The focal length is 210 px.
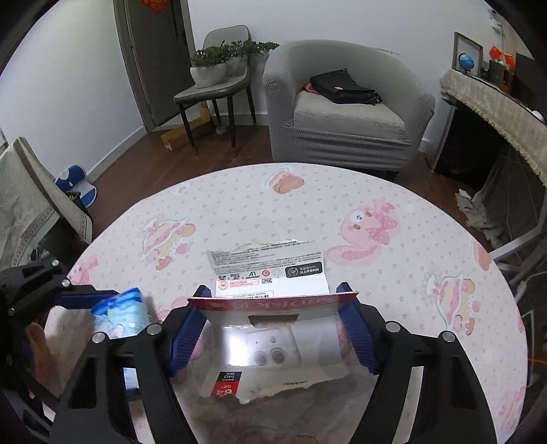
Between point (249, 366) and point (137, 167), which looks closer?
point (249, 366)

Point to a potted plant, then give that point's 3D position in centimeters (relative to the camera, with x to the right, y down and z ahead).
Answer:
[218, 61], at (-29.4, -91.8, 83.8)

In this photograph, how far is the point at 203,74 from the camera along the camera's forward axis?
896 mm

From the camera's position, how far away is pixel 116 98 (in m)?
1.27

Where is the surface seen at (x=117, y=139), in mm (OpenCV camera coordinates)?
(-1509, -877, 1482)

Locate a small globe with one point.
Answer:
(465,62)

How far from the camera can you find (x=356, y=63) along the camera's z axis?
2.707ft

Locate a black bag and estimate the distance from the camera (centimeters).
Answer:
[341, 87], 78.6 centimeters

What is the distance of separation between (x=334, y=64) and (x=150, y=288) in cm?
131.1

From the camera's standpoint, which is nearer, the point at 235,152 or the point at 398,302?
the point at 398,302

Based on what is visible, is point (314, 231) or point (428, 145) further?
point (428, 145)

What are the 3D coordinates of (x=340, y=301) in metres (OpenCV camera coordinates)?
(0.033, 0.035, 0.094)

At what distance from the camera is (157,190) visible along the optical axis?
107.9 cm

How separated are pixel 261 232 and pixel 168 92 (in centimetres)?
253.4

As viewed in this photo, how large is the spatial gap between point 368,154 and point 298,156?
1.001ft

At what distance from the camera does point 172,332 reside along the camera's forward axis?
7.2cm

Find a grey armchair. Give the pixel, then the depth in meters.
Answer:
[345,112], 0.700 meters

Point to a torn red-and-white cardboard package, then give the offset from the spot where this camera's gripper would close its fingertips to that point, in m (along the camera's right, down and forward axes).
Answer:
(274, 338), offset (0.000, 0.027, -0.018)

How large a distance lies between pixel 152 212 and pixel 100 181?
70.68 inches

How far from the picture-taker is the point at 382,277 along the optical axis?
0.13m

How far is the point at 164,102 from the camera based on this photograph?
180.5 cm

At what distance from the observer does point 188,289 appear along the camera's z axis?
0.442ft

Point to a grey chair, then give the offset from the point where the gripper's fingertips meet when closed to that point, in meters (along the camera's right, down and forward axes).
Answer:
(216, 89), offset (-0.302, -0.785, 0.775)
